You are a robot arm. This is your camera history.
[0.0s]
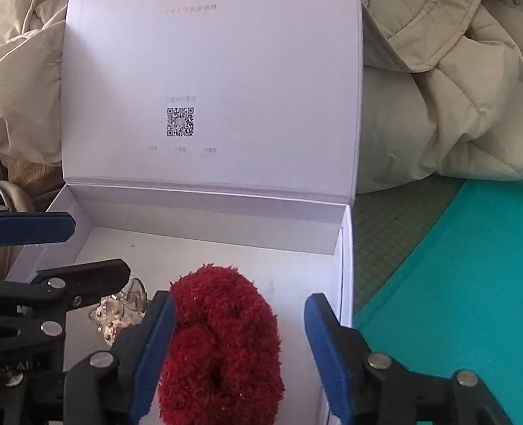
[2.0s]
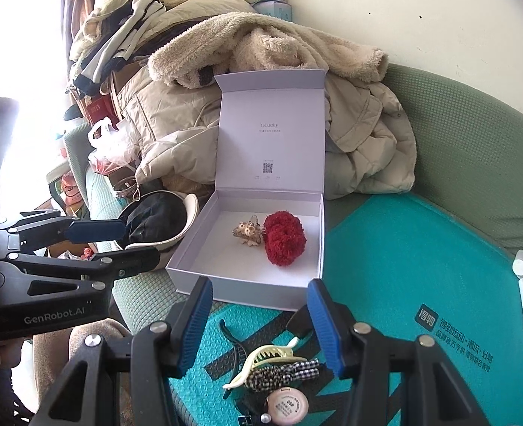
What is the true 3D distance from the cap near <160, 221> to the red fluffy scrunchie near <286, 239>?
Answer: 22.9 cm
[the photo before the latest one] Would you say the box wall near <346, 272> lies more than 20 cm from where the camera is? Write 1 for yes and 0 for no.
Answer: 0
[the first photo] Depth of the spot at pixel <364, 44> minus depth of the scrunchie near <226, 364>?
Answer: 5.7 cm
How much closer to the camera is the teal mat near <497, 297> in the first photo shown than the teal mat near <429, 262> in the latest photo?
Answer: 15.2 cm
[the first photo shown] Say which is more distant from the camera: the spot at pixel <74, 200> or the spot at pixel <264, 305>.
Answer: the spot at pixel <74, 200>
